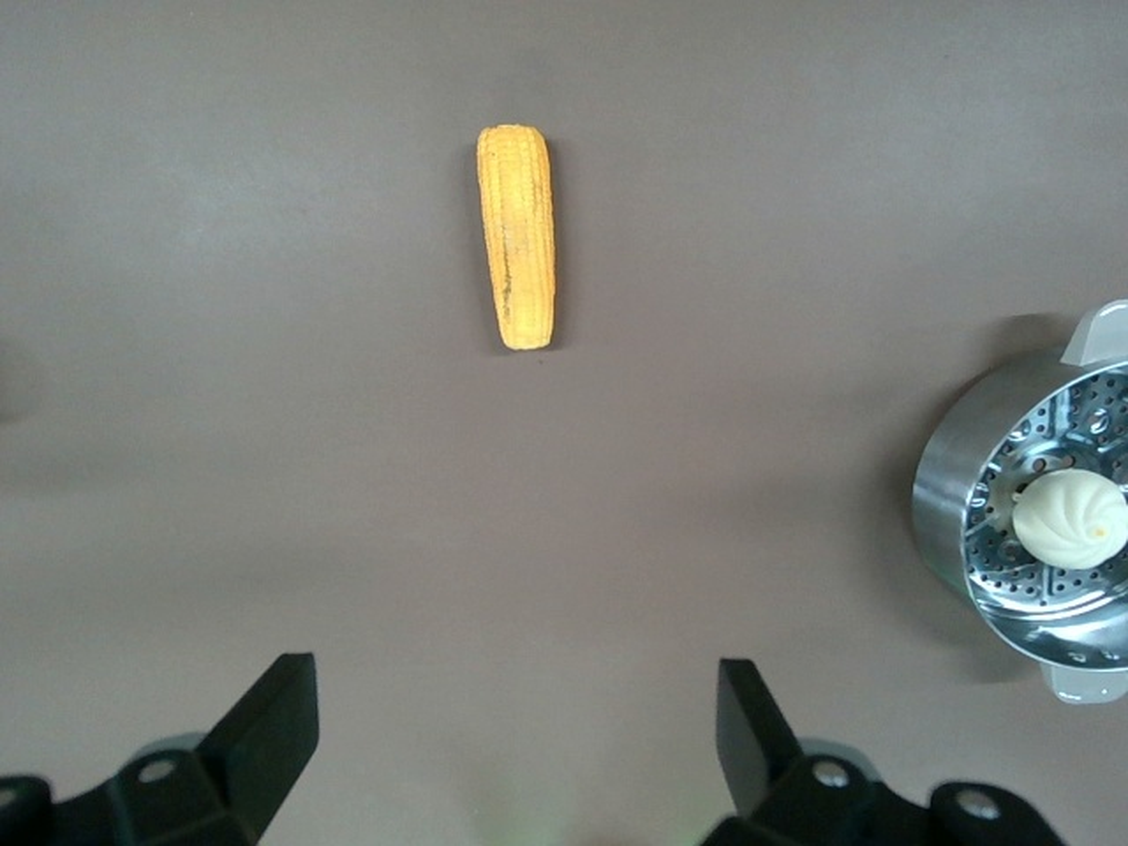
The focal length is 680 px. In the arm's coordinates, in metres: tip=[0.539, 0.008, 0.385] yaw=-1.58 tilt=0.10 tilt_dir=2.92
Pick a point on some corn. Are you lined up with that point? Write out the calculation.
Corn: pixel (515, 184)
Where the gripper would land: (559, 400)
Gap right in the picture ≈ -0.025 m
Gap up in the picture ≈ 0.157 m
Picture right, in the arm's axes = (cos(yaw), sin(yaw)) = (cos(-1.58), sin(-1.58)) = (-0.009, -1.000)
Picture up, in the arm's axes = (-sin(yaw), cos(yaw)) = (1.000, -0.009)
Move = gap right × picture right + gap up × picture up = -0.025 × (-0.009, -1.000) + 0.157 × (1.000, -0.009) = (0.157, 0.024) m
Target = tip + move = (0.539, 0.008) + (0.157, 0.024) = (0.696, 0.032) m
Length of the move = √(0.157² + 0.024²) = 0.159 m
Lined up (within 0.02 m)? 0.159 ≥ 0.02, so no
